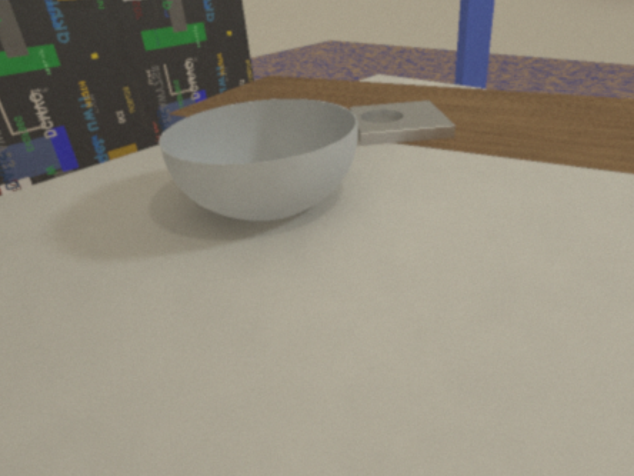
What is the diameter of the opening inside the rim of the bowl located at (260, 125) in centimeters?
13

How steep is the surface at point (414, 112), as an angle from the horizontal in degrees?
0

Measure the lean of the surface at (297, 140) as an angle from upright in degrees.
31

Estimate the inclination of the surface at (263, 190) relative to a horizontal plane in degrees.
78

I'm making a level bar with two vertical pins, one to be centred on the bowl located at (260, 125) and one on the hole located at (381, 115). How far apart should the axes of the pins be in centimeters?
17

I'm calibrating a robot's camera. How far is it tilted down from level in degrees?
33

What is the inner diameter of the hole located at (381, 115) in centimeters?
4

